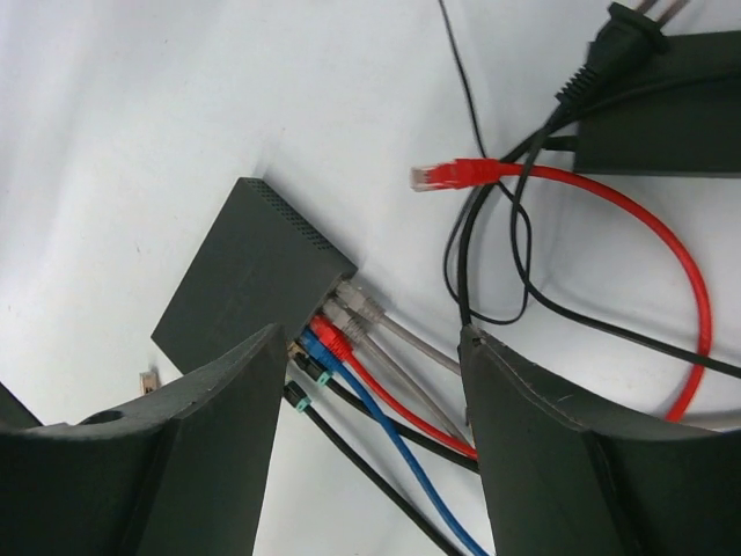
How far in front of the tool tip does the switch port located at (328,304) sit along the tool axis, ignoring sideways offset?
I'd say 96 mm.
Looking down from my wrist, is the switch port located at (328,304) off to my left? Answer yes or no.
yes
